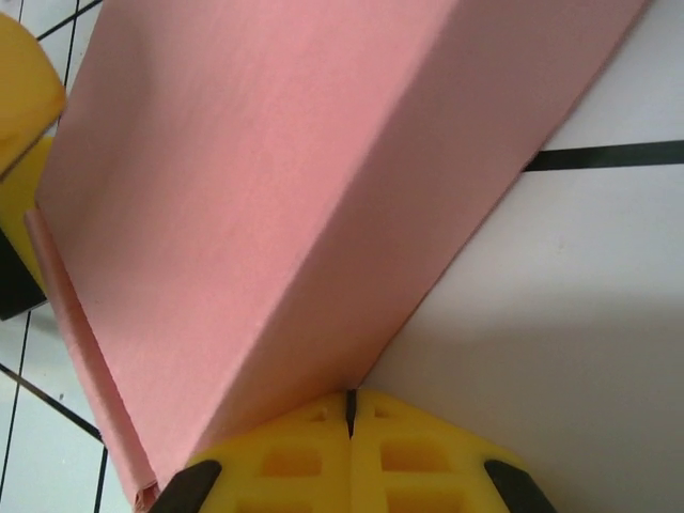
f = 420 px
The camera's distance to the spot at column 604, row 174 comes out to 74 mm.
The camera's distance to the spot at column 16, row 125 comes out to 64 mm.
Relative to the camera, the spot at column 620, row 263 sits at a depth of 71 mm.
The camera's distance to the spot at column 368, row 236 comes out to 66 mm.
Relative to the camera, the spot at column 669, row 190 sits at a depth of 68 mm.
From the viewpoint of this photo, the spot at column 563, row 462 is 72 mm away.
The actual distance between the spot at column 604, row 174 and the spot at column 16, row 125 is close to 96 mm.
